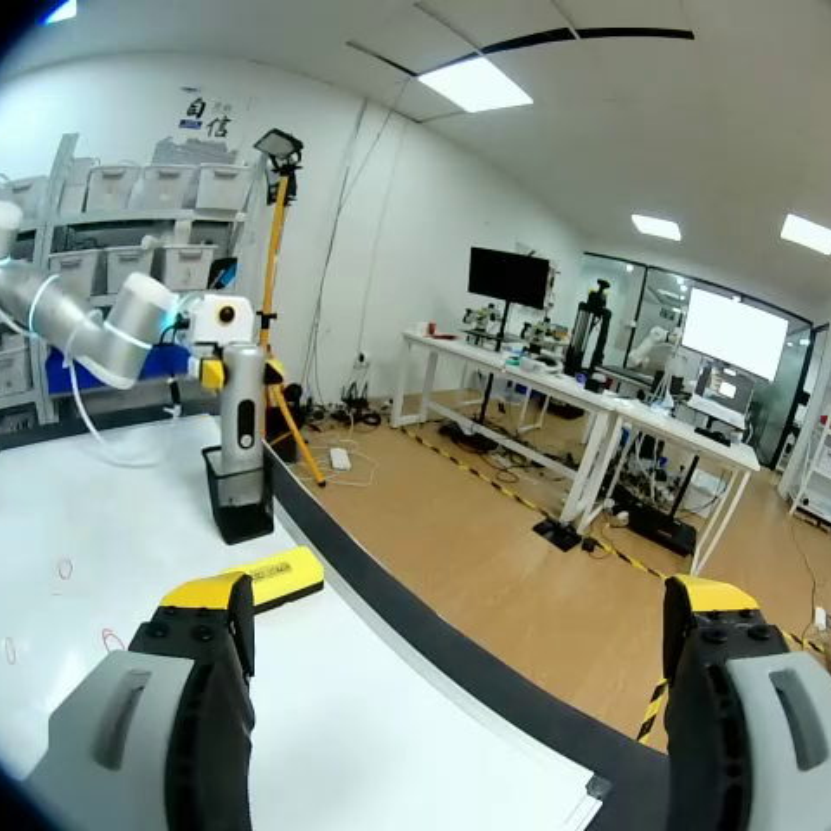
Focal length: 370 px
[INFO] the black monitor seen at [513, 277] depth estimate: 236.9 centimeters
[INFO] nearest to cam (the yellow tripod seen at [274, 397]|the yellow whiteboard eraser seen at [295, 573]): the yellow whiteboard eraser
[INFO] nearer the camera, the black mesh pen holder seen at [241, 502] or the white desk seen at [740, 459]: the black mesh pen holder
